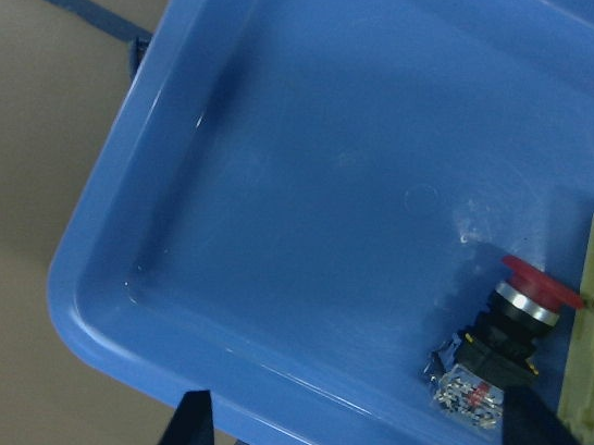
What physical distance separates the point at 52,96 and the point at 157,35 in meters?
0.070

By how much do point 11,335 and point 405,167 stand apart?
211mm

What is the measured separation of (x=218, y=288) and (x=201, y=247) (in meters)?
0.022

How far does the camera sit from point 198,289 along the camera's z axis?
0.821ft

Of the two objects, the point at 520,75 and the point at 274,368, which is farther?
the point at 274,368

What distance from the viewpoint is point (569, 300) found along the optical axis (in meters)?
0.206

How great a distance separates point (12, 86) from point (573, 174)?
0.270 meters

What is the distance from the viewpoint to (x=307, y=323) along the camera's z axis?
24.9cm

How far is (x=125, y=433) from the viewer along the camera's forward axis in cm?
25.5

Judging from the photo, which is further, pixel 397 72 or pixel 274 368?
pixel 274 368

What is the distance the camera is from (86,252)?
8.80 inches

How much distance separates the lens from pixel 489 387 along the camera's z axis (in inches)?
8.64

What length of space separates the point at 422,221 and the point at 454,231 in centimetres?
1.6

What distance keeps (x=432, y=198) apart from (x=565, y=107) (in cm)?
7.3

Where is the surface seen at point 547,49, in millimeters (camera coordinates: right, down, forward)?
(114, -79, 226)

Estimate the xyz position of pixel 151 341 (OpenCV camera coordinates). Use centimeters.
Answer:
(-6.7, 5.5, 23.6)

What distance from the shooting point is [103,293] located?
23.4cm

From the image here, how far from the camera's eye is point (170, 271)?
0.250 metres

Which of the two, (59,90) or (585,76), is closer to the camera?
(585,76)

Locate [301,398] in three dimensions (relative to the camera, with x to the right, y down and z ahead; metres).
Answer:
(0.002, 0.086, 0.247)

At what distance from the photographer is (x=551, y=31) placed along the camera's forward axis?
225 millimetres
